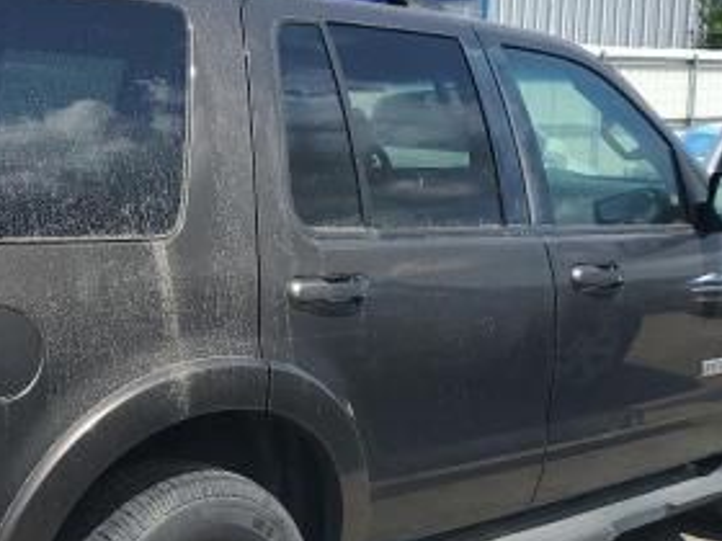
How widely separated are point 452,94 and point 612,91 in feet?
3.03

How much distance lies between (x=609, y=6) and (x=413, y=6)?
20.0 m

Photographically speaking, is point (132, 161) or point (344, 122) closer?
point (132, 161)

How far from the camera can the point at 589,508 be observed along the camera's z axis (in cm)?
439

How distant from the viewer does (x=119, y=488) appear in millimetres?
2927

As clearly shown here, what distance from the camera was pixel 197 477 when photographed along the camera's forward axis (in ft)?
9.95

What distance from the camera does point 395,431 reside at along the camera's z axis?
11.5ft

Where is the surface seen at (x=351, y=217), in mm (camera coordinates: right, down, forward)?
(-26, -134, 3430)

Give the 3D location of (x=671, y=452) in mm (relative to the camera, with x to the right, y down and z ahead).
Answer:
(1044, 620, 4683)

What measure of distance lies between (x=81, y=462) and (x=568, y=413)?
5.97 ft

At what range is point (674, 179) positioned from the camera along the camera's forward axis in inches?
184

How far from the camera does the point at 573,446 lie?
4153 mm

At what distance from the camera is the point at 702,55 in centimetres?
1745

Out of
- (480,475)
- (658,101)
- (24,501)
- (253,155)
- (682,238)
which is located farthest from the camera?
(658,101)

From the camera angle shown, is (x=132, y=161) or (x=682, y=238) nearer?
(x=132, y=161)

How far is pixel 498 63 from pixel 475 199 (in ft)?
1.55

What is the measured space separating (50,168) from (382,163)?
1051mm

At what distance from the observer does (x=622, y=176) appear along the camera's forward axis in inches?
179

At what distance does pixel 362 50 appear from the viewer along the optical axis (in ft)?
11.9

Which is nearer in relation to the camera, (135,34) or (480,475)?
(135,34)

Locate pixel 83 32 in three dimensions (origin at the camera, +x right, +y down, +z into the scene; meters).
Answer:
(-0.62, -0.53, 2.94)

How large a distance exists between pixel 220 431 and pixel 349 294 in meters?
0.46

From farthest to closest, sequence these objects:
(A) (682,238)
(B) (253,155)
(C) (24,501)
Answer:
(A) (682,238)
(B) (253,155)
(C) (24,501)
